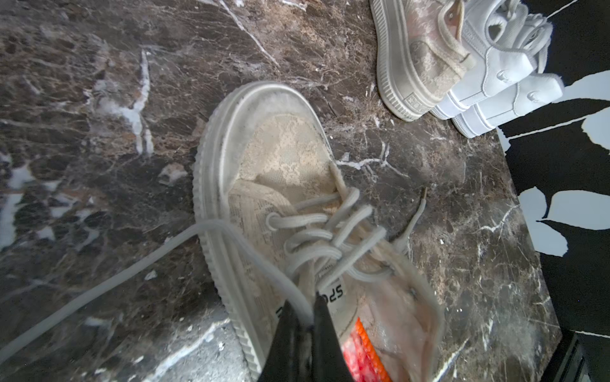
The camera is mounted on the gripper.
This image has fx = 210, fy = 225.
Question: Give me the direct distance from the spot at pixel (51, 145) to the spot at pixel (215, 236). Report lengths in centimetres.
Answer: 10.0 centimetres

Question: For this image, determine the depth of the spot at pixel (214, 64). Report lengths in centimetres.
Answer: 17.2 centimetres

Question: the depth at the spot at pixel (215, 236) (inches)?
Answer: 4.5 inches

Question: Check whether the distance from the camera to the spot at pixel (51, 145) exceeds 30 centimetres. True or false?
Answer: false

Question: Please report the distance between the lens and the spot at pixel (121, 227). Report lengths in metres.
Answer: 0.123 metres

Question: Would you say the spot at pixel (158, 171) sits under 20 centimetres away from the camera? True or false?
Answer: true

